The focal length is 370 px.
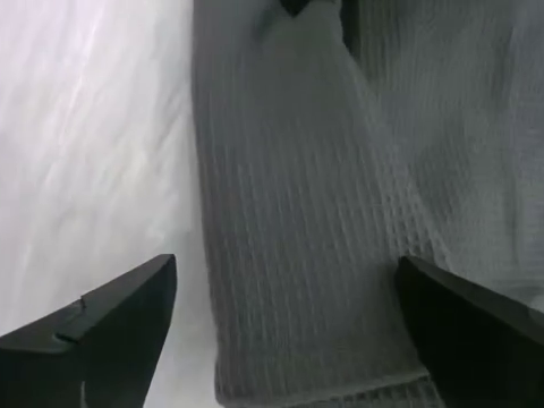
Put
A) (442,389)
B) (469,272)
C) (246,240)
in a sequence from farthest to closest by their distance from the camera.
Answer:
(469,272) > (246,240) > (442,389)

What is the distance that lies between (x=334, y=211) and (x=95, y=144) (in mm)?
96

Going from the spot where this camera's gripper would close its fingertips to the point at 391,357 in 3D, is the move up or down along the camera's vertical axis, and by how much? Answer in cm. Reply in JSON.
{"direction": "down", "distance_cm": 2.4}

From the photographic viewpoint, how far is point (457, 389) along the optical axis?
0.082 metres

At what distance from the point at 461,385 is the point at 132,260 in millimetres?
113

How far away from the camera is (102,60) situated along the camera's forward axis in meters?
0.146

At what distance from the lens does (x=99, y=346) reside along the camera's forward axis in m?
0.060

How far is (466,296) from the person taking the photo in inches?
3.14

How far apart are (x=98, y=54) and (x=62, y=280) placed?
0.091 metres

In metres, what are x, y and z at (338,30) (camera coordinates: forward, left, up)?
(0.146, -0.026, 0.069)

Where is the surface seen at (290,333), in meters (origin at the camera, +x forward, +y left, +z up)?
(0.110, -0.005, -0.039)

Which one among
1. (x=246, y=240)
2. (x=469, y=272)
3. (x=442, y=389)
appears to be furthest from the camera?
(x=469, y=272)

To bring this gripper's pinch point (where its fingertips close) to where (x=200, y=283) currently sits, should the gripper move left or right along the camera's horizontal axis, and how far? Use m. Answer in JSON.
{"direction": "left", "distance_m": 0.035}

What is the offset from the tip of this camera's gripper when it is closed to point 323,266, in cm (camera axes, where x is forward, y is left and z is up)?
(0.5, -1.0, -0.1)

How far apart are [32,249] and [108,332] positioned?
0.089 metres

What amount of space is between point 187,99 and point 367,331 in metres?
0.114

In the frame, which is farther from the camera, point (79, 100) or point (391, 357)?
point (79, 100)

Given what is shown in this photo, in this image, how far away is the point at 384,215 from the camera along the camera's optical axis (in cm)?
11.7

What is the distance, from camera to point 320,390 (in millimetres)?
104

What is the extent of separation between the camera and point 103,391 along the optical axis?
0.063 m

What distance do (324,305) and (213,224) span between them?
0.148ft

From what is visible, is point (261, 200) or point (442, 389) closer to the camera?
point (442, 389)

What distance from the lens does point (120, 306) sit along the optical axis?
0.225 ft

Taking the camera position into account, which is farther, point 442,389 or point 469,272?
point 469,272

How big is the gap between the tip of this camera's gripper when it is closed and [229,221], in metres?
0.028

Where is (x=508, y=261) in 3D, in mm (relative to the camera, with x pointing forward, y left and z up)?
(184, -116, -28)

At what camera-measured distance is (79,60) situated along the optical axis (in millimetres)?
144
